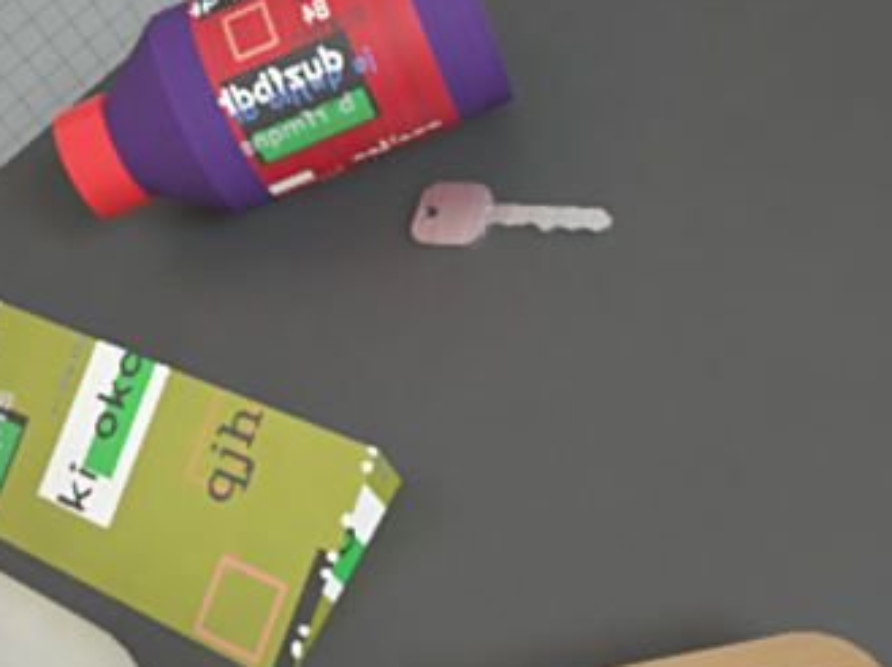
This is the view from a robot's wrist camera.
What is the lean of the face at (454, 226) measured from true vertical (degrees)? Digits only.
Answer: 90
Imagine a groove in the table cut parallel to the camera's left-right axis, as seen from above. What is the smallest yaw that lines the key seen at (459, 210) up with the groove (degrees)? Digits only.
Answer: 15
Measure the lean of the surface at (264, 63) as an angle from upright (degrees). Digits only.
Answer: 52
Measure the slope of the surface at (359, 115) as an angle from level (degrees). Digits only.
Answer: 82
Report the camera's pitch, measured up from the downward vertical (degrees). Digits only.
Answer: 35
